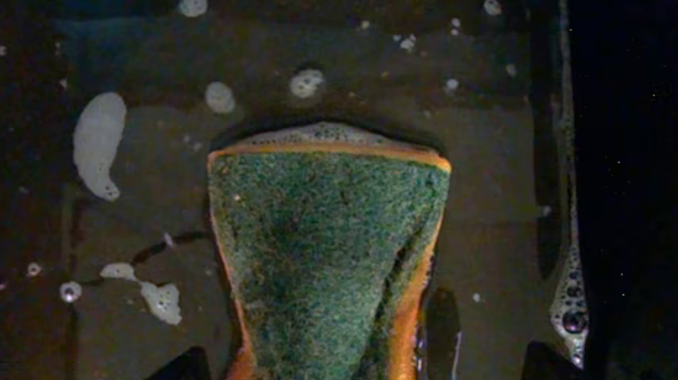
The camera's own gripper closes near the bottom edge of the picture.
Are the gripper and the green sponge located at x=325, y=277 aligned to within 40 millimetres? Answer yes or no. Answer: Yes
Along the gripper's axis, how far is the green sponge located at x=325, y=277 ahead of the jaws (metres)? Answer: 0.012
